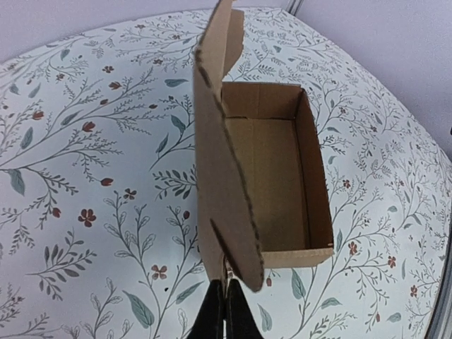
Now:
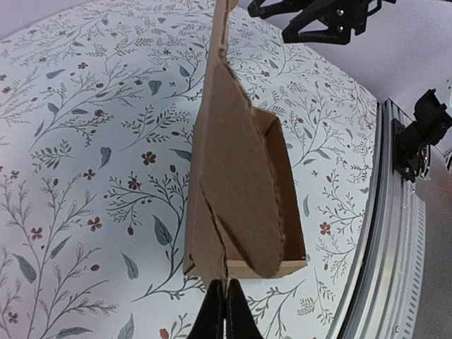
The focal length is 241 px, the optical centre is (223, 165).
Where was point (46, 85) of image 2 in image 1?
[167, 93]
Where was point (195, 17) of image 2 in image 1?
[306, 52]
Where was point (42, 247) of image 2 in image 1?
[166, 289]
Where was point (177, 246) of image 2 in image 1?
[309, 301]
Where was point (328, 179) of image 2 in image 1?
[419, 244]
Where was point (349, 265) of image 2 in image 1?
[424, 326]
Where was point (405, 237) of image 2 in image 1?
out of view
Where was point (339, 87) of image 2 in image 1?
[426, 150]
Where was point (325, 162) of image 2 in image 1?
[418, 227]
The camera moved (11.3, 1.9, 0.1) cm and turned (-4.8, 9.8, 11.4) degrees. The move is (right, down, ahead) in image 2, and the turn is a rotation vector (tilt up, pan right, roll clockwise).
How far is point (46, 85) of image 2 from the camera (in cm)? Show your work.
Match in image 1: (167, 93)
Lens distortion: too large to triangulate
Estimated depth ≈ 26.6 cm
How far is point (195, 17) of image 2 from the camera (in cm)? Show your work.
Match in image 1: (306, 52)
Lens distortion: too large to triangulate
Estimated depth ≈ 47.7 cm
